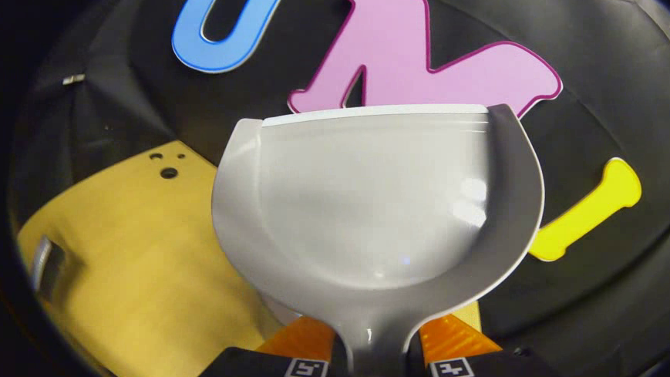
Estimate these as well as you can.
1. depth from camera for the spot at pixel <551, 99>
In m, please. Leave out the unit.
0.207
2. Camera-to-spot at pixel <258, 178> range (m)? Leave out the unit.
0.191
3. depth of the dustpan at pixel <377, 207>
In m, please. Leave out the unit.
0.165
4. is the spot at pixel <570, 132> closer than 0.48 m to the camera
yes
5. How far does the camera sit from the spot at pixel <389, 232> (m)? Leave out the unit.
0.159
6. How much distance separates the camera from the spot at pixel <291, 175> (m)? Leave out the unit.
0.185
